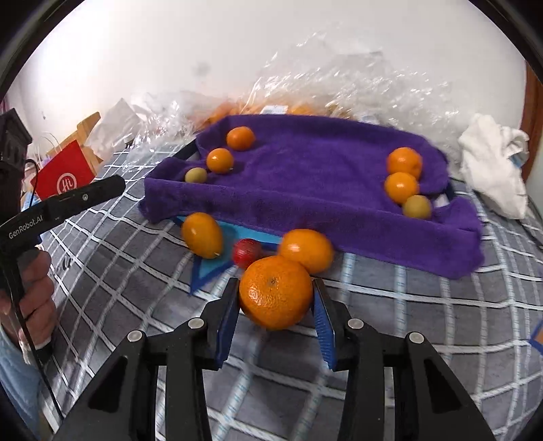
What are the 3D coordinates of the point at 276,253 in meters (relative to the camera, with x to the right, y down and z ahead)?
(0.001, 0.018, 0.162)

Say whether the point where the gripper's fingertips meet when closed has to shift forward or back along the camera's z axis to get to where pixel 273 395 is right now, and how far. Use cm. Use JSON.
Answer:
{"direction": "back", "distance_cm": 3.8}

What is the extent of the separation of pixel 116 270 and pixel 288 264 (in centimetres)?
16.7

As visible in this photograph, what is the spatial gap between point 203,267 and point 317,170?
6.43 inches

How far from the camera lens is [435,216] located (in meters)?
0.160

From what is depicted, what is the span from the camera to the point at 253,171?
240 millimetres

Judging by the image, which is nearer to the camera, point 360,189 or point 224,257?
point 224,257

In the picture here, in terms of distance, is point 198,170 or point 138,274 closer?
point 138,274

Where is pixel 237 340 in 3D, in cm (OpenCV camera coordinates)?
(-2.4, 6.8, 11.6)

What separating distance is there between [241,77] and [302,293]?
505 millimetres

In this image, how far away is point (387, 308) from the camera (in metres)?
0.121

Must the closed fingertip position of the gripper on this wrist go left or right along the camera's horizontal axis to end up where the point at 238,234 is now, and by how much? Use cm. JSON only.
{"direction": "left", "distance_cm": 3.3}

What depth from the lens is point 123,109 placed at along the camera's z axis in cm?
39.8

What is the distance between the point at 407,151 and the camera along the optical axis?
0.183m

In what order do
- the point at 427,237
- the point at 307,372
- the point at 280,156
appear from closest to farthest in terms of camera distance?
the point at 307,372 < the point at 427,237 < the point at 280,156

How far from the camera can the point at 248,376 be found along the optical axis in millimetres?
101

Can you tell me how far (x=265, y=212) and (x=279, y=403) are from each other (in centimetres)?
13.4

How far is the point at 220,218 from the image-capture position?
0.603 feet

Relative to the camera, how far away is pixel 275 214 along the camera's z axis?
16.0cm

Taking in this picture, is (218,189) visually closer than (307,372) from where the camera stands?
No

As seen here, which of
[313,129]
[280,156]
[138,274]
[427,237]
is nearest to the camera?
[427,237]

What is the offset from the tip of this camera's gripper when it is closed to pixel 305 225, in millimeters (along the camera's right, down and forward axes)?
(21, -41, 26)

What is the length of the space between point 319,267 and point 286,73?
401mm

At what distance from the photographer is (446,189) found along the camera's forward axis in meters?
0.166

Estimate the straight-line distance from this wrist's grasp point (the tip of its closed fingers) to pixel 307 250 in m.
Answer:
0.031

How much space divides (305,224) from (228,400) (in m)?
0.132

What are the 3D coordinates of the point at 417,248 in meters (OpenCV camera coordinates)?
(0.106, 0.014, 0.130)
